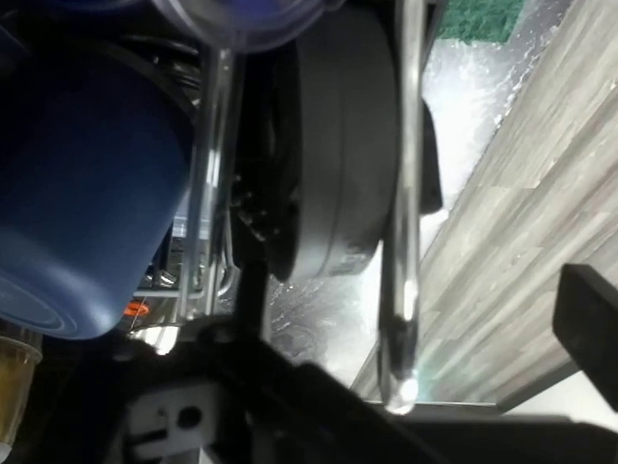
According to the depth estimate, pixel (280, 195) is one hundred forty-four millimetres from the camera.
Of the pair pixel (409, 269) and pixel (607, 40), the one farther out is pixel (607, 40).
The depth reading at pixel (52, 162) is two hundred ten millimetres.
